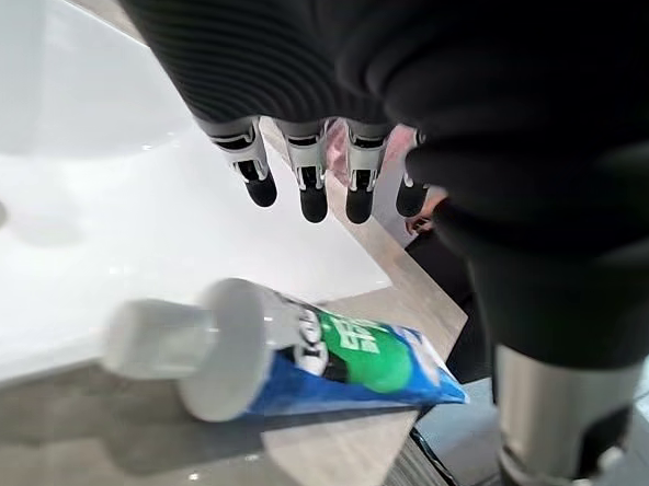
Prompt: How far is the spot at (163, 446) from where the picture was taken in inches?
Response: 4.1

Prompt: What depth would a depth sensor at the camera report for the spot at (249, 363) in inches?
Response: 4.6

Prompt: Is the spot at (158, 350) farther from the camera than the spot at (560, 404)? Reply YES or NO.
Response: YES

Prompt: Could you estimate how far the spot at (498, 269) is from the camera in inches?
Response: 2.3

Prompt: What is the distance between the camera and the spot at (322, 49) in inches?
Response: 2.6

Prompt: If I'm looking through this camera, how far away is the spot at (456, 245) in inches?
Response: 2.5

